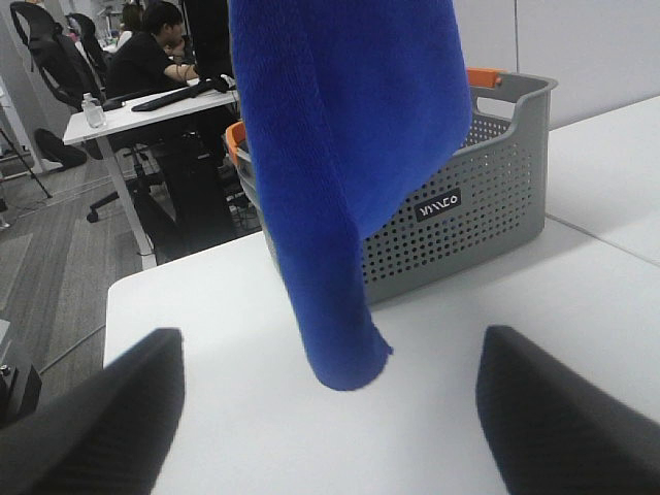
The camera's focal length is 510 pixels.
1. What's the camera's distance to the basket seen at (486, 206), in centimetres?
Estimated at 50.6 centimetres.
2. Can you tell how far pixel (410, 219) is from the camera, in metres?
Its depth is about 0.483 metres.
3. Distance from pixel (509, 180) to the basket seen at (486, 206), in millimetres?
33 millimetres or so.
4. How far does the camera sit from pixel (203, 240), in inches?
81.7 inches or so.
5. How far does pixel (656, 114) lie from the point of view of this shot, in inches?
Looks like 28.2 inches.
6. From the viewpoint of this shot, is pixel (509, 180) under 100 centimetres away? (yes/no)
yes
